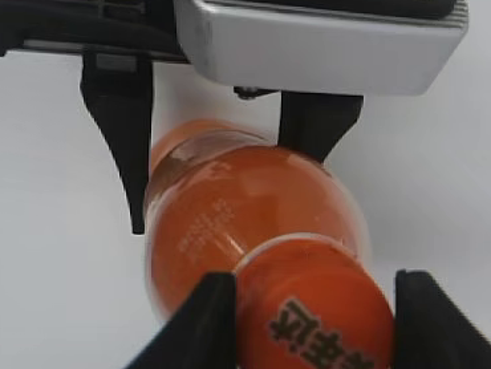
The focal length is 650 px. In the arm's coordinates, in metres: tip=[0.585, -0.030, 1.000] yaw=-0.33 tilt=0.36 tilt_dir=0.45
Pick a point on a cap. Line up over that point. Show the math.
Cap: at (315, 344)
Spot straight below the gripper: (317, 326)
Offset right in the image ≈ -0.003 m
Offset up in the image ≈ 0.001 m
Image right, in the arm's axes = (cos(yaw), sin(yaw)) = (cos(-0.33), sin(-0.33)) = (0.946, -0.324)
Image up, in the arm's axes = (-sin(yaw), cos(yaw)) = (0.324, 0.946)
Move = offset right × image right + offset up × image up = -0.003 × (0.946, -0.324) + 0.001 × (0.324, 0.946) = (-0.003, 0.002) m
Goal = tip + move = (0.585, -0.030) + (-0.003, 0.002) = (0.582, -0.028) m
Length of the move = √((-0.003)² + 0.002²) = 0.004 m
Lined up before moving (within 0.02 m)? 0.004 < 0.02, so yes
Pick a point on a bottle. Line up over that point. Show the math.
Bottle: at (242, 215)
Spot straight below the gripper: (317, 326)
Offset right in the image ≈ -0.010 m
Offset up in the image ≈ 0.016 m
Image right, in the arm's axes = (cos(yaw), sin(yaw)) = (cos(-0.33), sin(-0.33)) = (0.946, -0.324)
Image up, in the arm's axes = (-sin(yaw), cos(yaw)) = (0.324, 0.946)
Move = offset right × image right + offset up × image up = -0.010 × (0.946, -0.324) + 0.016 × (0.324, 0.946) = (-0.004, 0.018) m
Goal = tip + move = (0.585, -0.030) + (-0.004, 0.018) = (0.581, -0.012) m
Length of the move = √((-0.004)² + 0.018²) = 0.018 m
Lined up before moving (within 0.02 m)? 0.018 < 0.02, so yes
